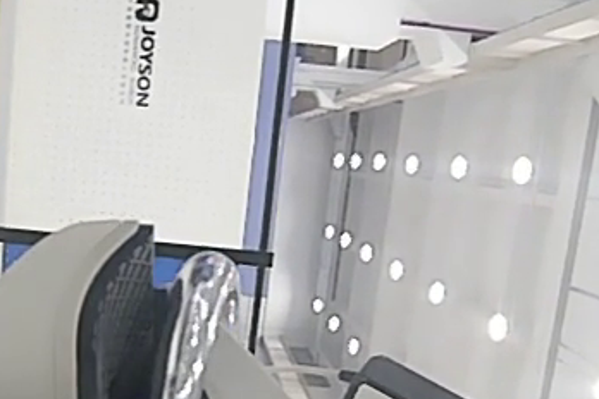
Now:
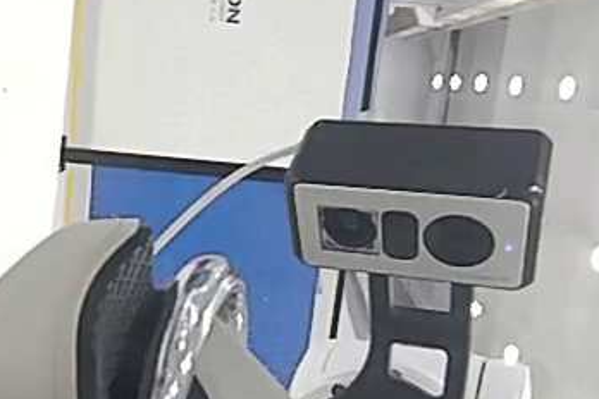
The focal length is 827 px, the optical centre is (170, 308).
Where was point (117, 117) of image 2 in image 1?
[29, 196]
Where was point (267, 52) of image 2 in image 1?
[176, 133]
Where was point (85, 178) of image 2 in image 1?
out of view
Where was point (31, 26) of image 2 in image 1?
out of view
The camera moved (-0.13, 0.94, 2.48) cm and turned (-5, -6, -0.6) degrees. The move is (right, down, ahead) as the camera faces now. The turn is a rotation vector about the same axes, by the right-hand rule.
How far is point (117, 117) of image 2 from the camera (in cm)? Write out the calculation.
Same point in image 1: (29, 196)
Lens distortion: small
Without the rotation = (29, 196) rotated by (5, 6, 0.6) degrees = (117, 122)
Shift in y = 122 − 117 = 5 px, too small to triangulate
Depth by eye ≈ 317.9 cm
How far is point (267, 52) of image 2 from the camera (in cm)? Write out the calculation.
Same point in image 1: (176, 133)
Lens distortion: small
Without the rotation = (176, 133) rotated by (5, 6, 0.6) degrees = (266, 55)
Shift in y = 55 − 52 = 3 px, too small to triangulate
Depth by eye ≈ 298.2 cm
